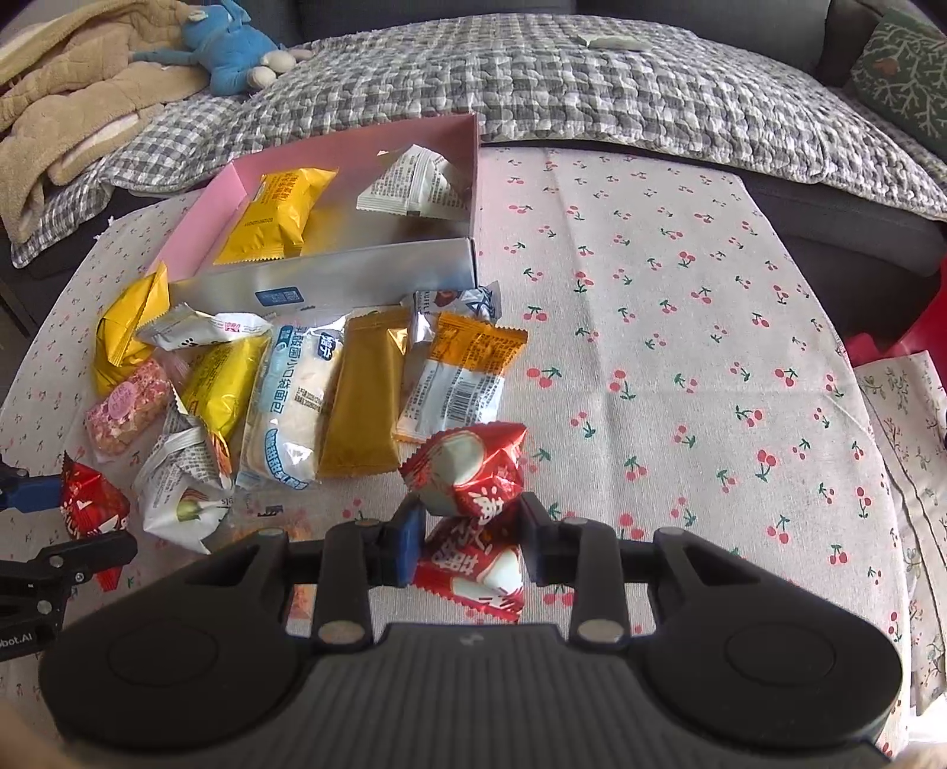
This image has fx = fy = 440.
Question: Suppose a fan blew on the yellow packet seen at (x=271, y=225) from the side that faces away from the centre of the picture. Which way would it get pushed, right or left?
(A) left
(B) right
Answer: (B) right

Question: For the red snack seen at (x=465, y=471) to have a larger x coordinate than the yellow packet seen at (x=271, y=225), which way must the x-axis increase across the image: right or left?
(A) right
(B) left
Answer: (A) right

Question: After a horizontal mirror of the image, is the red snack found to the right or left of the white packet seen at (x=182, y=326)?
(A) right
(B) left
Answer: (B) left

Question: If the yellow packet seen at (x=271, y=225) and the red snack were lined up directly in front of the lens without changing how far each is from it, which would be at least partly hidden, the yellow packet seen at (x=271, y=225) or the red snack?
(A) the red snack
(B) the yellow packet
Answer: (B) the yellow packet

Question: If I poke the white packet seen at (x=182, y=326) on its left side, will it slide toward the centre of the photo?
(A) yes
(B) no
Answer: (A) yes

